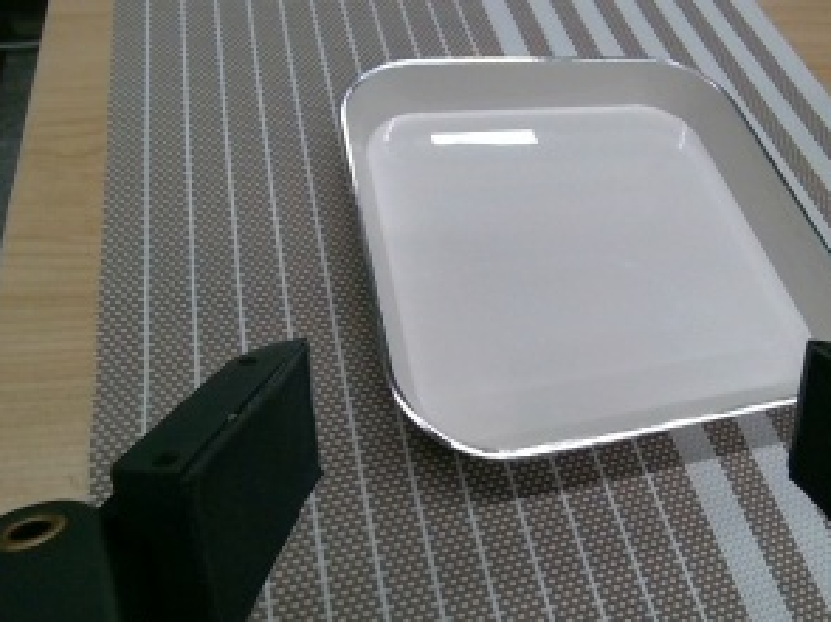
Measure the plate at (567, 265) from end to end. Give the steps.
True size: about 15.0 cm
Endpoints: (372, 277), (796, 195)
Apparent size = sqrt((796 - 372)^2 + (277 - 195)^2) = 432 px
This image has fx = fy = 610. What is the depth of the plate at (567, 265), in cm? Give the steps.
Distance from the camera = focal length * true size / apparent size = 610 * 15.0 / 432 = 21.2 cm
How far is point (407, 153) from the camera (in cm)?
22.0
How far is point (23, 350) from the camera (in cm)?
16.2
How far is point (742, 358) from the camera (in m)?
0.198
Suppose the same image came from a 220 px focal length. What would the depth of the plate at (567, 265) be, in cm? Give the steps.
Distance from the camera = focal length * true size / apparent size = 220 * 15.0 / 432 = 7.6 cm
